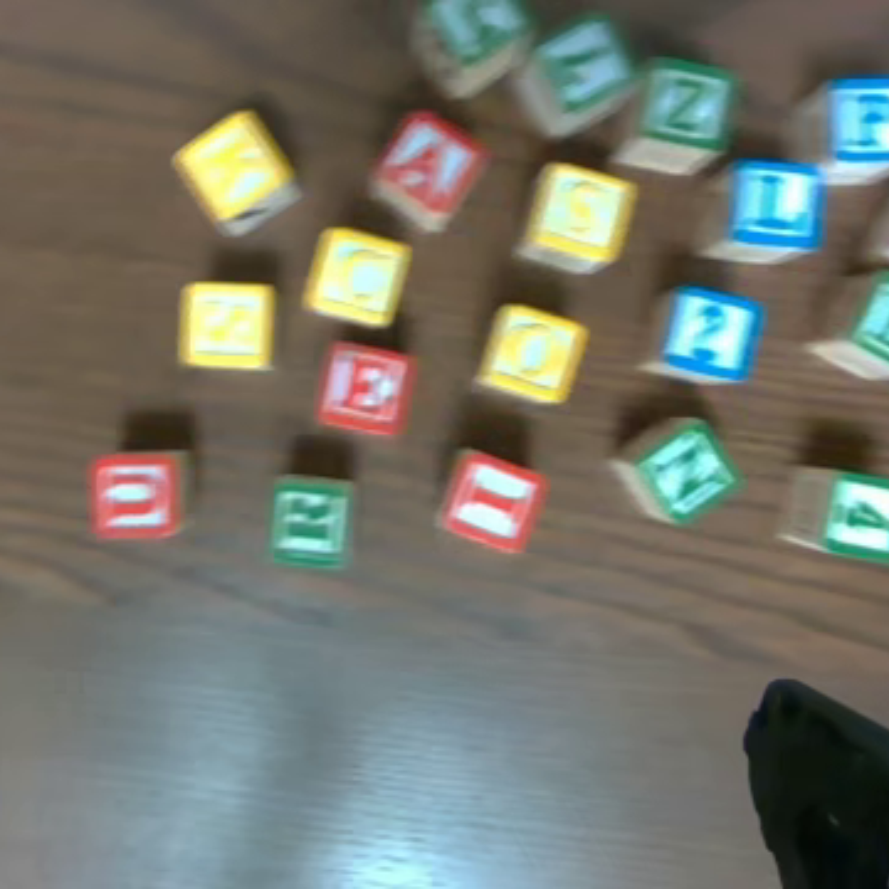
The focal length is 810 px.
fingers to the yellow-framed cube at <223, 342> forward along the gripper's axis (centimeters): 21.1
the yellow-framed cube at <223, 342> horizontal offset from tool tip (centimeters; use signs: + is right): -5.0
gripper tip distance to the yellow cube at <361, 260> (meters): 0.221
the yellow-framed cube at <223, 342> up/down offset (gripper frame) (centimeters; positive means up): -2.4
